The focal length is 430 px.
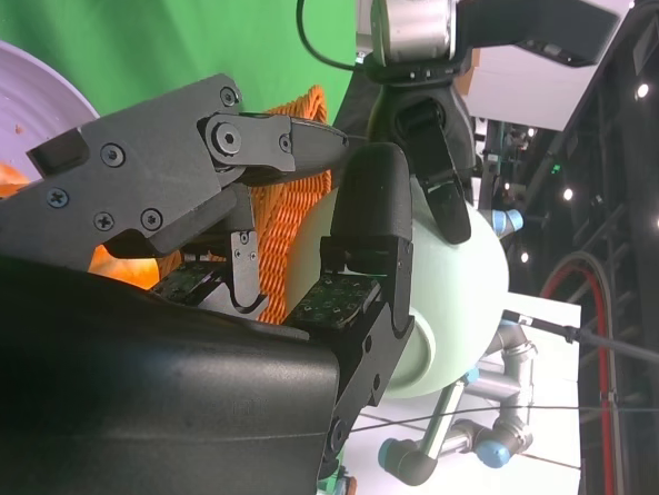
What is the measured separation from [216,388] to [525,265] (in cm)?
601.4

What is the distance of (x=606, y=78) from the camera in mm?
4956

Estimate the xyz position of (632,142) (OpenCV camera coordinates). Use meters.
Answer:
(3.109, -1.073, 4.293)

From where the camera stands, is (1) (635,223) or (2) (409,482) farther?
(1) (635,223)

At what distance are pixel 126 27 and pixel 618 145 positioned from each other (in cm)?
550.6

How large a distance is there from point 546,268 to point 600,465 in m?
2.446

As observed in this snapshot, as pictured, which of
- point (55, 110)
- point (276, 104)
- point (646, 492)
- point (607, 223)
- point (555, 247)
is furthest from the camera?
point (555, 247)

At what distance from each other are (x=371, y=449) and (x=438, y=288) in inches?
70.27

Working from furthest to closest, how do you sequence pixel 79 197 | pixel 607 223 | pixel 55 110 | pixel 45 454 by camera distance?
pixel 607 223 → pixel 55 110 → pixel 79 197 → pixel 45 454

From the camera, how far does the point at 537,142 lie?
18.329ft

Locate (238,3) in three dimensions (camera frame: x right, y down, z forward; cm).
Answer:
(-8.6, -23.0, 41.2)

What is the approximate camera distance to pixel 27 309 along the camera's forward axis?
5.4 centimetres

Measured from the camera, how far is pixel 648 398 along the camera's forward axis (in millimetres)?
3299

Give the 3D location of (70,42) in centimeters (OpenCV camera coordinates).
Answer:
(-14.1, -11.2, 24.0)

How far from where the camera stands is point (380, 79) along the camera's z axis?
314 millimetres

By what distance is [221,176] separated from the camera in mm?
95

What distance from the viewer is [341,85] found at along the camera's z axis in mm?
866

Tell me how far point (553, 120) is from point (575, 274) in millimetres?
3071

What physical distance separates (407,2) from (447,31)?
0.033 meters

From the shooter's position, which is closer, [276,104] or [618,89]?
[276,104]

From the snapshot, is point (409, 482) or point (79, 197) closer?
point (79, 197)

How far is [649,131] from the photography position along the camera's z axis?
13.235 feet

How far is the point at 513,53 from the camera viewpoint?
7.958ft
